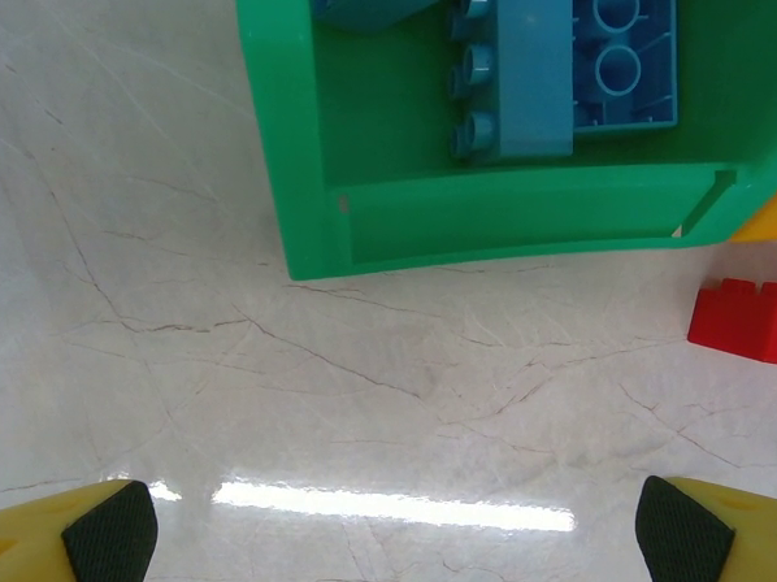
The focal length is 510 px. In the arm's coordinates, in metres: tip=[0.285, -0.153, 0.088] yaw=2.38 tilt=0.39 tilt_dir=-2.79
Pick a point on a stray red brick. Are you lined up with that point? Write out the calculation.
Stray red brick: at (756, 325)
Going straight down, the gripper lands at: (353, 401)
Offset right in the picture: about 0.120 m
Offset up in the picture: about 0.023 m
Picture right, in the arm's axes = (cos(yaw), sin(yaw)) = (cos(2.38), sin(2.38)) = (-0.724, 0.690)
Picture up, in the arm's axes = (-sin(yaw), cos(yaw)) = (-0.690, -0.724)
Move = offset right * picture right + offset up * picture up = 0.120 * (-0.724, 0.690) + 0.023 * (-0.690, -0.724) = (-0.103, 0.066) m
New position = tip + move = (0.285, -0.153) + (-0.103, 0.066) = (0.182, -0.087) m
Length of the move = sqrt((-0.103)^2 + 0.066^2) = 0.122 m
Lined up (within 0.02 m)? 0.122 >= 0.02, so no
